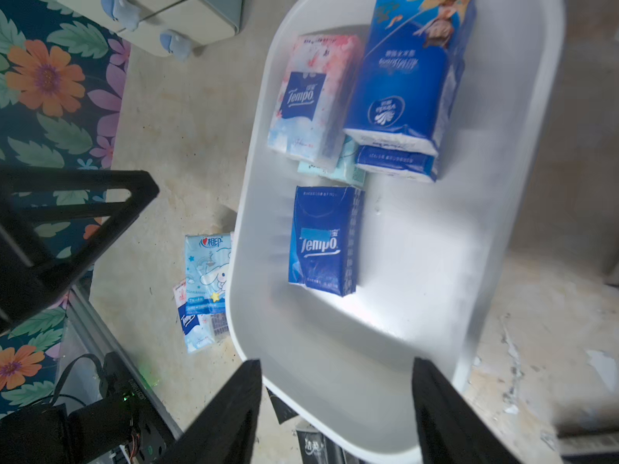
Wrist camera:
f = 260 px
**What depth does the camera see the pale green packet seen at column 346, row 170 at?**
17.9 cm.

**Estimate the distance from the camera to the pink-and-white packet seen at column 309, row 96.**
15.9 cm.

**Determine whether the dark blue packet seen at column 325, row 241 is positioned farther from the camera than the large blue packet seen at column 407, row 77.**
Yep.

**Given 10 cm, is the surface at column 271, row 295 nearer the camera than that?**
Nope.

